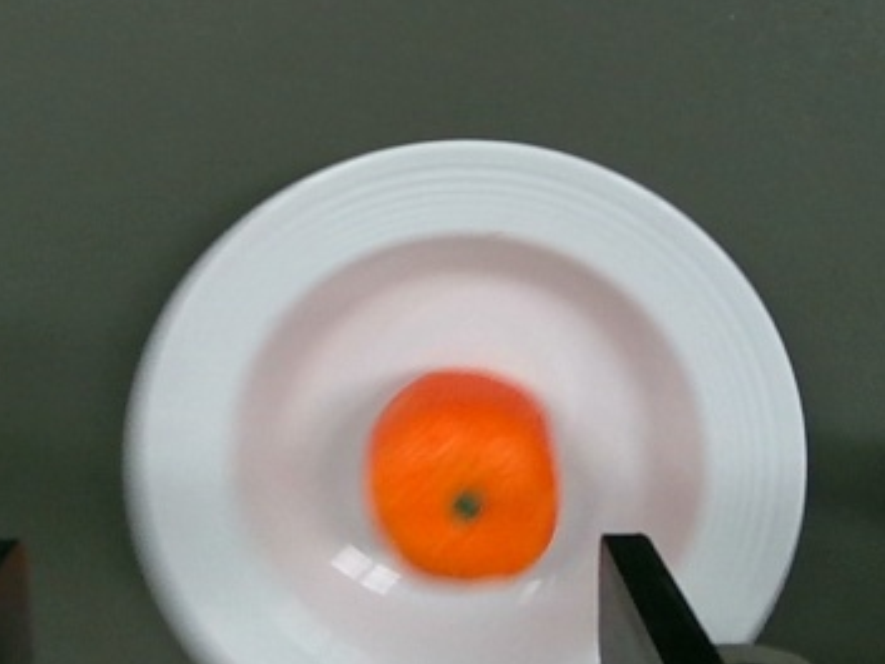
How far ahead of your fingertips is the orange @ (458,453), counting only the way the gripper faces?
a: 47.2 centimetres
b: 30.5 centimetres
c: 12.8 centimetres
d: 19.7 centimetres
c

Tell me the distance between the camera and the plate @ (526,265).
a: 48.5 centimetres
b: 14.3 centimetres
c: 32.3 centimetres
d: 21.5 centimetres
c

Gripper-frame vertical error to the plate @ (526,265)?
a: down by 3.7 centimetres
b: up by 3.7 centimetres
b

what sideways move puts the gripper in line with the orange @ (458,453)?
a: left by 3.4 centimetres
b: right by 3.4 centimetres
b

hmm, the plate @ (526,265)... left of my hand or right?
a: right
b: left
a

